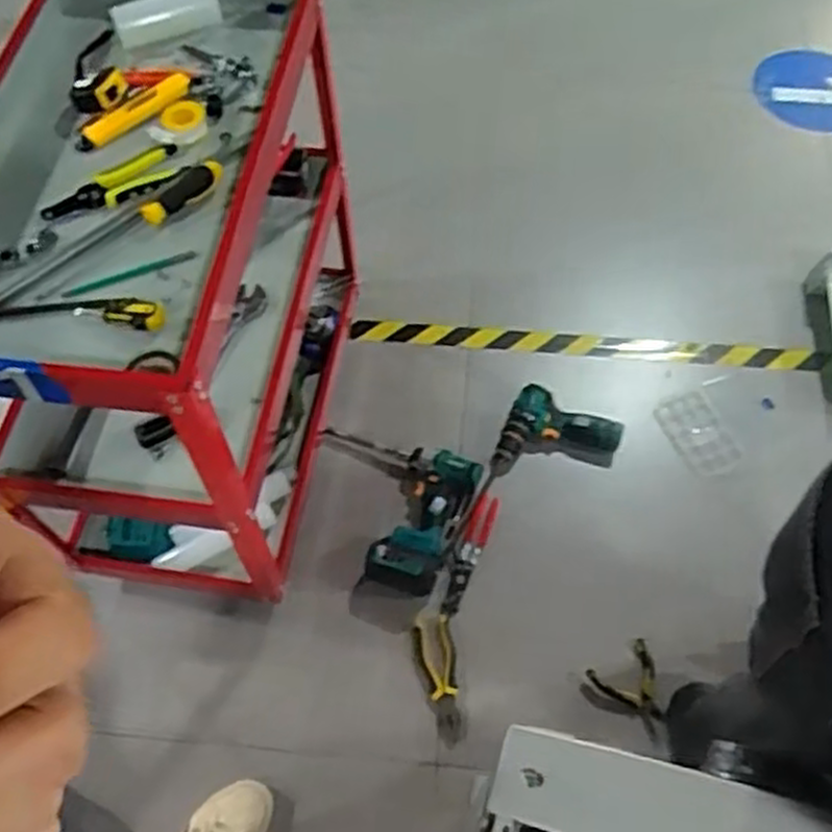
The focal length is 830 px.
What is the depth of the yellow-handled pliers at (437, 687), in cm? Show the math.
Opposite edges: (430, 612), (446, 745)
Real size across the line of sight ≈ 21.9 cm
Size in pixels = √((446 - 430)² + (745 - 612)²) = 134 px
Distance from the camera = focal length · real size / size in pixels = 830 · 21.9 / 134 = 135.6 cm
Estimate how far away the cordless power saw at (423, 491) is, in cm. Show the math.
Opposite edges: (416, 448), (416, 596)
Real size across the line of sight ≈ 24.8 cm
Size in pixels = 596 - 448 = 148 px
Distance from the camera = focal length · real size / size in pixels = 830 · 24.8 / 148 = 139.1 cm
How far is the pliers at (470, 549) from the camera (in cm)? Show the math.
Opposite edges: (491, 497), (440, 614)
Real size across the line of sight ≈ 21.2 cm
Size in pixels = √((491 - 440)² + (614 - 497)²) = 128 px
Distance from the camera = focal length · real size / size in pixels = 830 · 21.2 / 128 = 137.5 cm
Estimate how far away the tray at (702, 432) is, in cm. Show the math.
Opposite edges: (671, 396), (723, 474)
Real size across the line of sight ≈ 16.9 cm
Size in pixels = √((723 - 671)² + (474 - 396)²) = 94 px
Distance from the camera = focal length · real size / size in pixels = 830 · 16.9 / 94 = 149.2 cm
